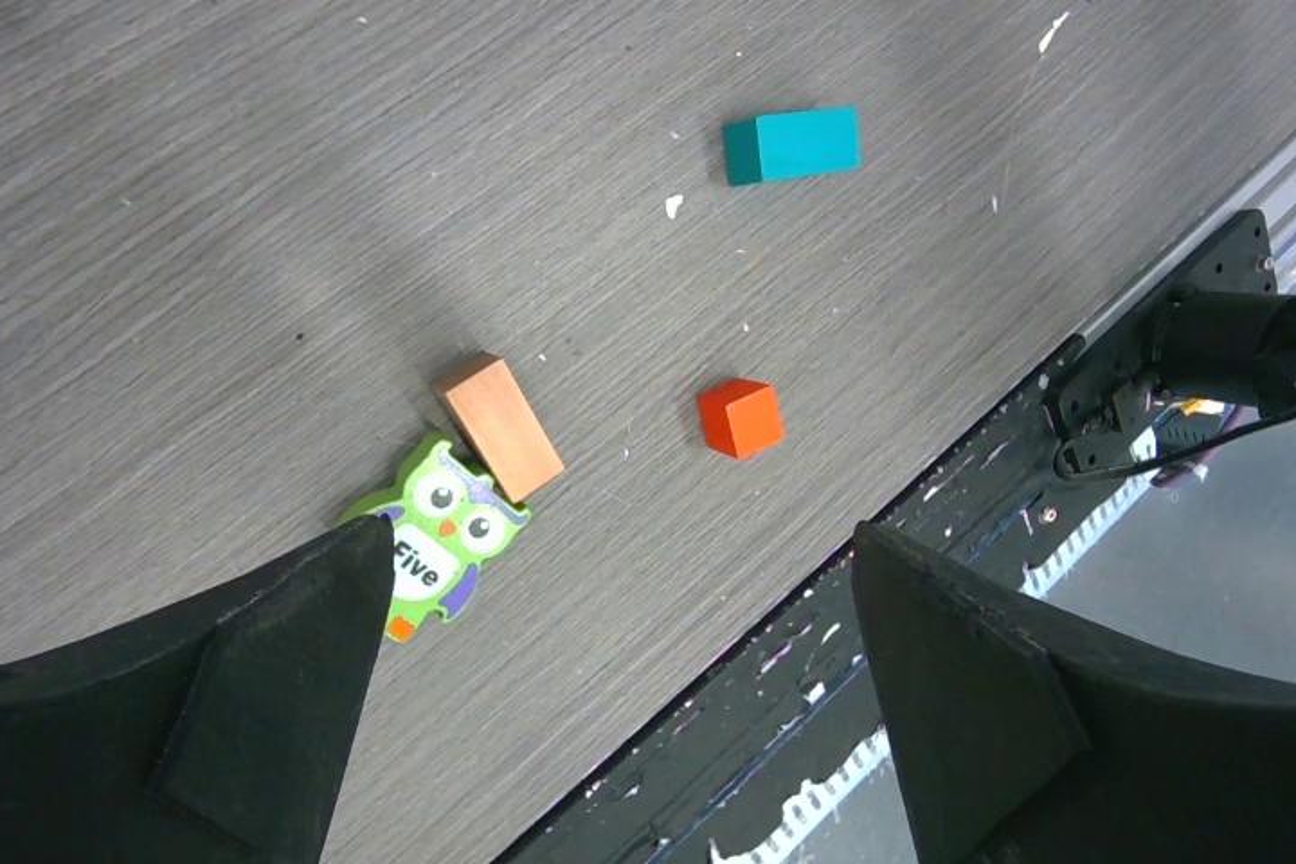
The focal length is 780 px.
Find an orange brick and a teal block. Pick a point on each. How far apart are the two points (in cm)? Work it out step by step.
Orange brick: at (737, 405), depth ≈ 32.3 cm
Teal block: at (789, 144), depth ≈ 30.8 cm
Difference in the image plane ≈ 10.5 cm
Depth difference = 32.3 − 30.8 = 1.5 cm
Straight-line distance = √(difference in the image plane² + depth difference²) = √(10.5² + 1.5²) = 10.6 cm
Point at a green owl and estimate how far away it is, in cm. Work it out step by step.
Location: (456, 521)
Edge pixels: (377, 491), (473, 588)
Size in pixels = √((473 − 377)² + (588 − 491)²) = 136 px
Real size ≈ 5.1 cm
Distance from the camera = focal length × real size ÷ size in pixels = 780 × 5.1 ÷ 136 = 29.2 cm
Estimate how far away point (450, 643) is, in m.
0.317
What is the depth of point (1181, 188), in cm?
45.5
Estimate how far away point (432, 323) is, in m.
0.288
